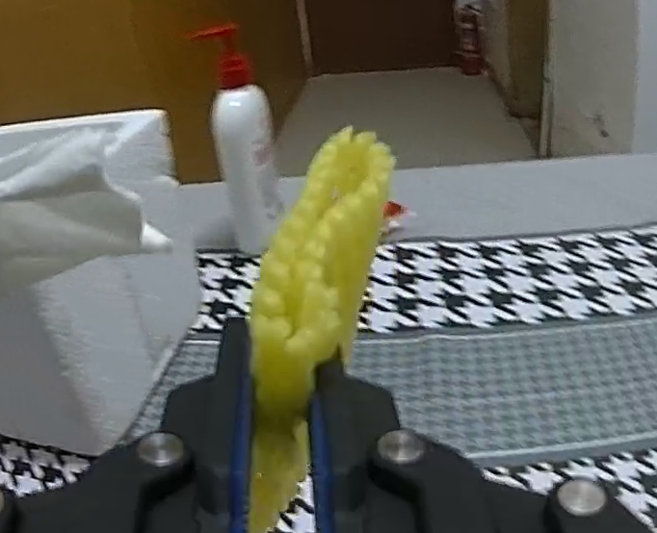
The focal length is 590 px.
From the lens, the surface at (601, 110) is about 5 feet away.
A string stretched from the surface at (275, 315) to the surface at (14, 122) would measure 6 feet.
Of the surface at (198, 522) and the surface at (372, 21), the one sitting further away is the surface at (372, 21).
